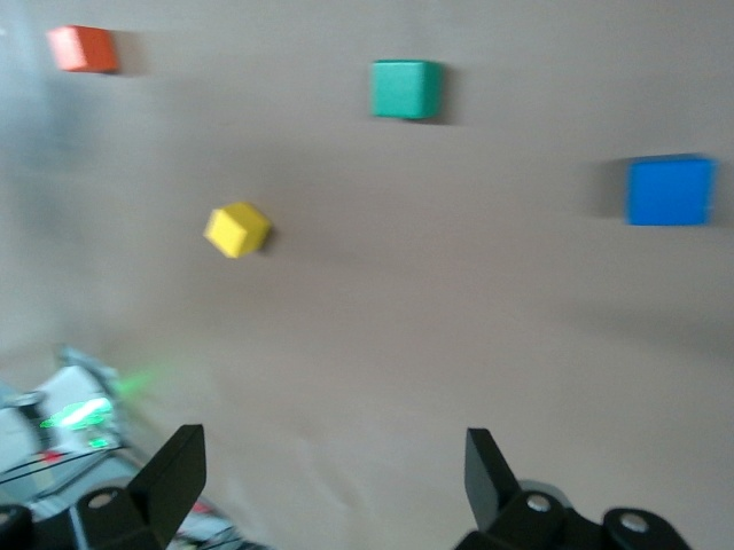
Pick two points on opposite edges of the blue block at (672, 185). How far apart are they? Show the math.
Actual size ~ 5.2 cm
Edges: (672, 156), (672, 225)
Apparent size = 225 - 156 = 69 px
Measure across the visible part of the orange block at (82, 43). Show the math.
Actual size ~ 5.6 cm
Edges: (82, 26), (82, 71)
Apparent size = 71 - 26 = 45 px
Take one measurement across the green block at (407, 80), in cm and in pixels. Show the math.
Actual size ~ 4.9 cm
Edges: (407, 60), (407, 118)
Apparent size = 118 - 60 = 58 px
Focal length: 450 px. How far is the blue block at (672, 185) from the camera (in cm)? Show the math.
Depth = focal length * actual size / apparent size = 450 * 5.2 / 69 = 33.9 cm
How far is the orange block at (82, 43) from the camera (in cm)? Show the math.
Depth = focal length * actual size / apparent size = 450 * 5.6 / 45 = 56.0 cm
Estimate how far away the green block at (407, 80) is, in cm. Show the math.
Depth = focal length * actual size / apparent size = 450 * 4.9 / 58 = 38.0 cm
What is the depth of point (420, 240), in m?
0.50
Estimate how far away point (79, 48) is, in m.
0.58
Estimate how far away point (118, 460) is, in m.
1.04
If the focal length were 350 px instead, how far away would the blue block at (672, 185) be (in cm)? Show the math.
Depth = focal length * actual size / apparent size = 350 * 5.2 / 69 = 26.4 cm
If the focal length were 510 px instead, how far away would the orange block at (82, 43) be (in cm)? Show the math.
Depth = focal length * actual size / apparent size = 510 * 5.6 / 45 = 63.5 cm
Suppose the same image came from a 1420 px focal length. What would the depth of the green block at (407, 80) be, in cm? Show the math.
Depth = focal length * actual size / apparent size = 1420 * 4.9 / 58 = 120.0 cm
